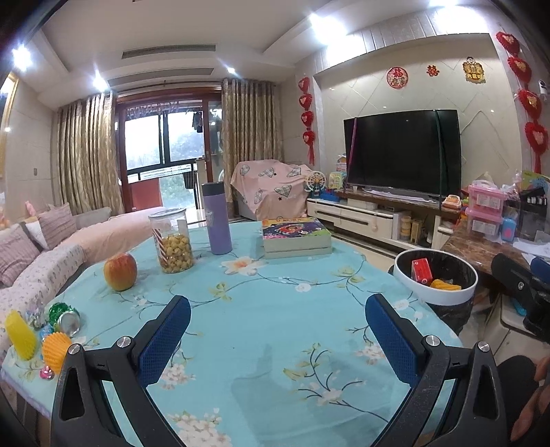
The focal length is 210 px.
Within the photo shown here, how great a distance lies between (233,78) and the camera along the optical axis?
227.9cm

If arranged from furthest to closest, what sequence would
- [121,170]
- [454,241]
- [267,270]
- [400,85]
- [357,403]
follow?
[121,170]
[400,85]
[454,241]
[267,270]
[357,403]

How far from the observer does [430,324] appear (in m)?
0.23

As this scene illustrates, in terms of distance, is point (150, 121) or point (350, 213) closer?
point (350, 213)

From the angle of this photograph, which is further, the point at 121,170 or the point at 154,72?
the point at 121,170

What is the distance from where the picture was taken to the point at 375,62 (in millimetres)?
1566

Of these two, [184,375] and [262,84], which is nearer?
[184,375]

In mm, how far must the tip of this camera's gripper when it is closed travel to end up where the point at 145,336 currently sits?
81

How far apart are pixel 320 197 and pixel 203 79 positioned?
7.268 ft

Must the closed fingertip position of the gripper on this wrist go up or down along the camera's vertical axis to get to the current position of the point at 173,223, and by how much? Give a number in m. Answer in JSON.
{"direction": "up", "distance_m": 0.062}

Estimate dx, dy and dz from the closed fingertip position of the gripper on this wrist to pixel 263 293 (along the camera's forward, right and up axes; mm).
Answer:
(221, -21, -59)

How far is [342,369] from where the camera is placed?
0.20 m

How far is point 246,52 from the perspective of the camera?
1.85 m

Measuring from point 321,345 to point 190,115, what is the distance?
3480mm

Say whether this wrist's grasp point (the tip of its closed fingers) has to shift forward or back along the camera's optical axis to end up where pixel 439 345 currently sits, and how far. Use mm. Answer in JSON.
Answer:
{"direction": "back", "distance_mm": 73}

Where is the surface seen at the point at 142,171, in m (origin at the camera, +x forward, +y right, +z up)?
(2.700, -2.007, 0.975)

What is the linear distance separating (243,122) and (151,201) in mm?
1798

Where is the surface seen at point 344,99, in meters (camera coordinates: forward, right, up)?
(2.020, 0.781, 1.566)

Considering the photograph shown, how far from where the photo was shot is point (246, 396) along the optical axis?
0.17 metres

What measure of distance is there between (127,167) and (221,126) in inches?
61.46

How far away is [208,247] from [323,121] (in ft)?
7.76

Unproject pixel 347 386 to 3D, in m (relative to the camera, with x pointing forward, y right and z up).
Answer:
(0.172, 0.071, -0.151)

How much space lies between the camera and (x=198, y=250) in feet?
1.78

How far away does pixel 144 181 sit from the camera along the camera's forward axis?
2765 mm

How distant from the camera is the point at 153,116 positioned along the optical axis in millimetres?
2502

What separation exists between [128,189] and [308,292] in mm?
3219

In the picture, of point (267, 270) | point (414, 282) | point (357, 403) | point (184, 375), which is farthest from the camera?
point (267, 270)
